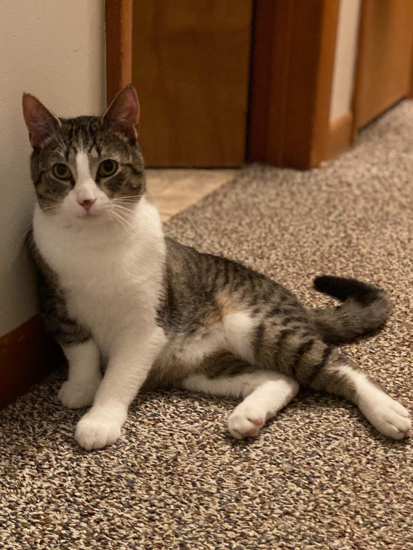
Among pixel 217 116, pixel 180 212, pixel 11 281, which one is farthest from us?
pixel 217 116

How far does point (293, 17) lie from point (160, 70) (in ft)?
2.21

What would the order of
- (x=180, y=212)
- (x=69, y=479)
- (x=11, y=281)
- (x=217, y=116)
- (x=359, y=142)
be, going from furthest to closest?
1. (x=359, y=142)
2. (x=217, y=116)
3. (x=180, y=212)
4. (x=11, y=281)
5. (x=69, y=479)

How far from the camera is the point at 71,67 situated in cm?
160

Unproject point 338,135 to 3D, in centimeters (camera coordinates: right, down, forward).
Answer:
(72, -76, 358)

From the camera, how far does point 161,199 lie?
9.57ft

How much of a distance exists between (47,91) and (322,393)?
96 cm

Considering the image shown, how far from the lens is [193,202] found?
289 centimetres

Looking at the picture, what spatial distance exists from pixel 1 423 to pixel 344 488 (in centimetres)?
74

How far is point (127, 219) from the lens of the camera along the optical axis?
58.1 inches

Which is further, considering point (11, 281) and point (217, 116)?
point (217, 116)

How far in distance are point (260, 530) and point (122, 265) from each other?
0.63 metres

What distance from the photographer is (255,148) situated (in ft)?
11.3

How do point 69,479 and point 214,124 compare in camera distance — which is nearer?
point 69,479

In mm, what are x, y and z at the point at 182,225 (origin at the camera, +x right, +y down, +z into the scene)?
(-96, -195, 2592)

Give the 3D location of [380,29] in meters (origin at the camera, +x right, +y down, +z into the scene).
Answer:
(1.04, -1.47, 3.95)

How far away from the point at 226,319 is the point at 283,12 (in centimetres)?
206

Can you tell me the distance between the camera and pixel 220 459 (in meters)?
1.36

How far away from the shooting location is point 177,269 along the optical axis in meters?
1.63

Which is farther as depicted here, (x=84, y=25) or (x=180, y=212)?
(x=180, y=212)

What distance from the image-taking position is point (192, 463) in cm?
134

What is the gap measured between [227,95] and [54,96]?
1.82 meters

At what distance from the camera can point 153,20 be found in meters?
3.11
